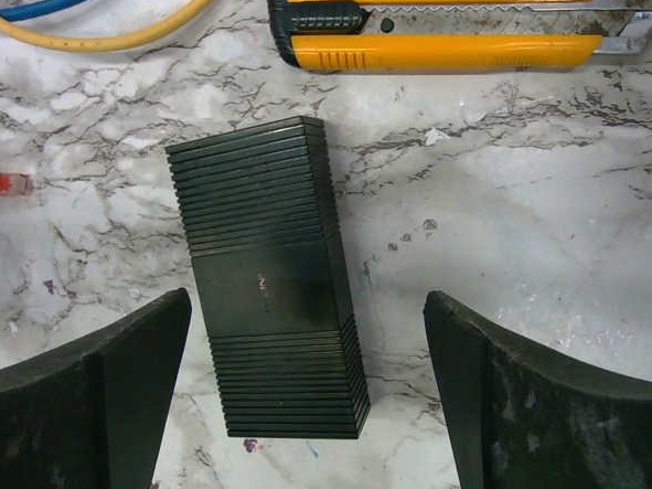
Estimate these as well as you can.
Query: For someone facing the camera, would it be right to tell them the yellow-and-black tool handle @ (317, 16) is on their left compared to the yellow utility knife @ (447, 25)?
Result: no
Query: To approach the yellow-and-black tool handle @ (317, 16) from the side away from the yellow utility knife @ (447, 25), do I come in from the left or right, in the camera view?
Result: left
